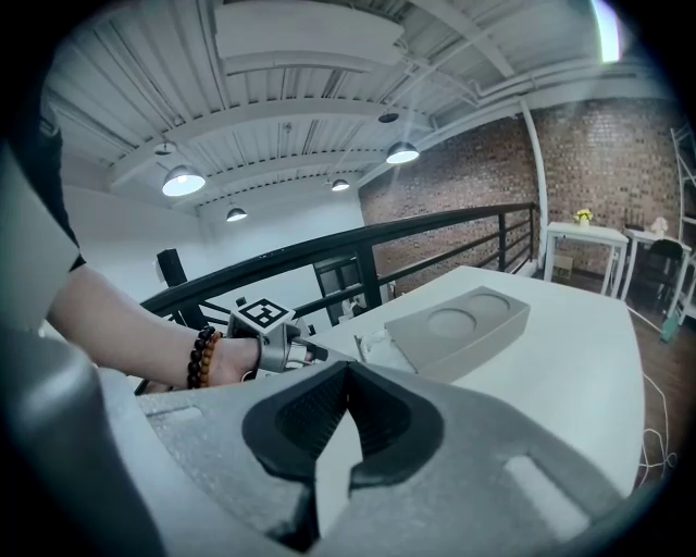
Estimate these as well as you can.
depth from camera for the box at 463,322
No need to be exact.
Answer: 0.2 m
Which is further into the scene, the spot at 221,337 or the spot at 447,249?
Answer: the spot at 447,249
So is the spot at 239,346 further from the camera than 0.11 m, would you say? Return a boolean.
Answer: true
